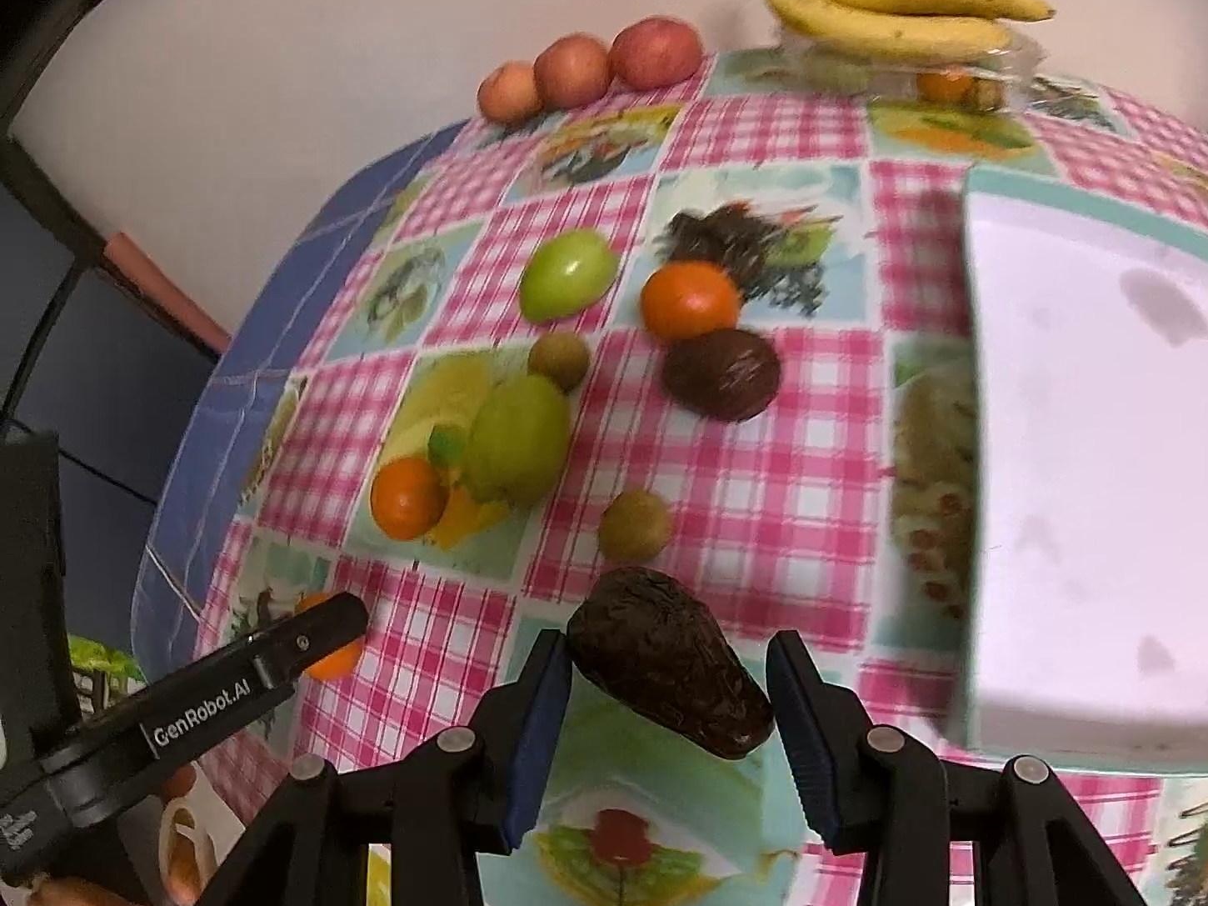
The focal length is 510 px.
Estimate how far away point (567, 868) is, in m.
0.139
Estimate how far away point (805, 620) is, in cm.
15.2
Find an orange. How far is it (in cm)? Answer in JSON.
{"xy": [687, 298], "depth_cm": 17.2}
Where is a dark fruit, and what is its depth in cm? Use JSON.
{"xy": [646, 640], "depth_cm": 10.8}
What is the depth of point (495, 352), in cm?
23.9
